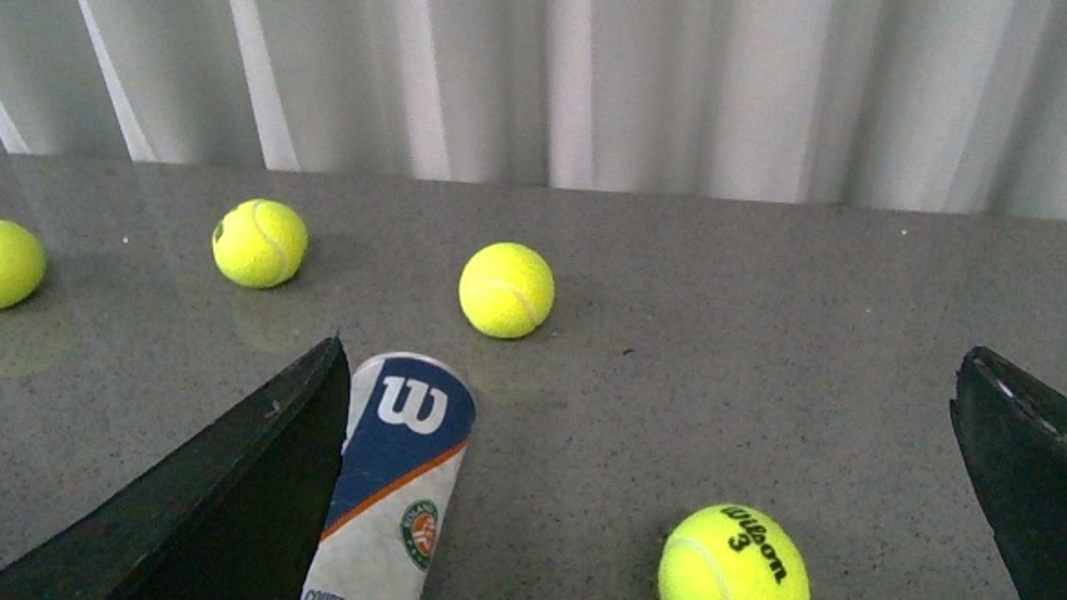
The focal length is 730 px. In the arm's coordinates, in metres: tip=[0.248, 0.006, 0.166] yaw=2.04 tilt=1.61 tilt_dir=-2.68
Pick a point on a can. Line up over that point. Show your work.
Can: at (389, 498)
Going straight down, the gripper lands: below the picture
Gap right in the picture ≈ -0.102 m
Gap up in the picture ≈ 0.156 m
Picture right, in the arm's axes = (cos(yaw), sin(yaw)) = (cos(2.04), sin(2.04)) = (-0.452, 0.892)
Picture up, in the arm's axes = (-sin(yaw), cos(yaw)) = (-0.892, -0.452)
Move = gap right × picture right + gap up × picture up = -0.102 × (-0.452, 0.892) + 0.156 × (-0.892, -0.452) = (-0.093, -0.161) m
Target = tip + move = (0.248, 0.006) + (-0.093, -0.161) = (0.155, -0.155) m
Distance to move = √((-0.093)² + (-0.161)²) = 0.186 m
Already lined up (within 0.02 m)? 0.186 ≥ 0.02, so no
